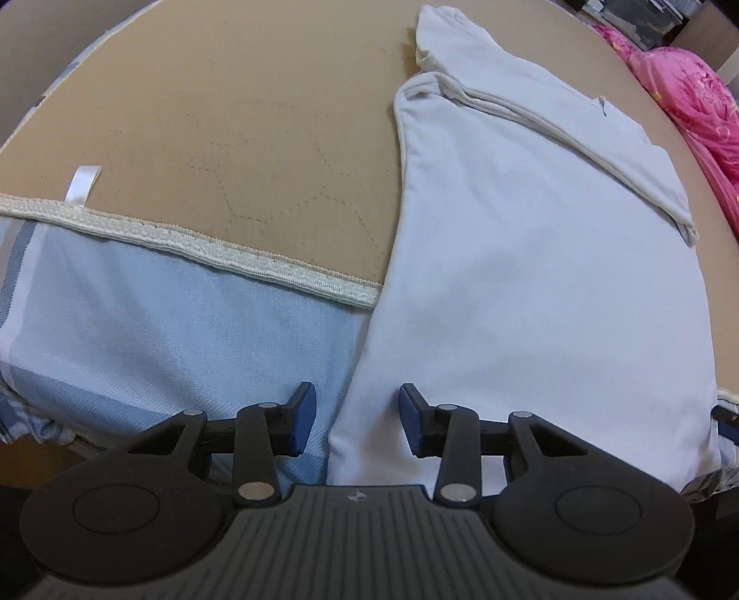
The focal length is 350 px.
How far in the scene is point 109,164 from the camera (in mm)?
190

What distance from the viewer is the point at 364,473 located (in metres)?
0.165

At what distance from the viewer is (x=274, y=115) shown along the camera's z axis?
0.232 metres

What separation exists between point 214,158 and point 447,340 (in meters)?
0.195

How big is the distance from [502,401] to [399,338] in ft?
0.250

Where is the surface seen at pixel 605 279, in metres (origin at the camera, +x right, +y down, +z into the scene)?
(0.220, -0.027, 0.251)

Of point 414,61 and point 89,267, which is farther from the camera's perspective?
point 414,61

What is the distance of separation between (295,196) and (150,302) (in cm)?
10.9

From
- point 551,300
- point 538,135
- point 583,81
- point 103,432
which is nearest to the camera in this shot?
point 103,432

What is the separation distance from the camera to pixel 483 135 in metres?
0.265

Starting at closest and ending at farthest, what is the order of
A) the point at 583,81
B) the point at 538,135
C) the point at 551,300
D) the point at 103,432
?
the point at 103,432 < the point at 551,300 < the point at 538,135 < the point at 583,81

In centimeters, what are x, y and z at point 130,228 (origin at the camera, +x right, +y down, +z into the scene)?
(-13.9, -4.9, 17.4)

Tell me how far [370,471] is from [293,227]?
14.5 centimetres

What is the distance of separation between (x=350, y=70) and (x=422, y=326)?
25.2 centimetres

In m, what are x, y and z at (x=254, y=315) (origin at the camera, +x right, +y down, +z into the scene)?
(-0.056, 0.004, 0.182)

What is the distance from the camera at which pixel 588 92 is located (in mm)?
429

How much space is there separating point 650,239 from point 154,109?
52.8 cm

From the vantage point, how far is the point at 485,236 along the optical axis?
23.1cm

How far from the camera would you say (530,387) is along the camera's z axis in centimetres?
20.0

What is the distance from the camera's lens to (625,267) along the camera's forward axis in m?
0.265

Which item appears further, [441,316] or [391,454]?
[441,316]

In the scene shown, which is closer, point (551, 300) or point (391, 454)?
point (391, 454)

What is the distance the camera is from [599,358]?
22.1 cm
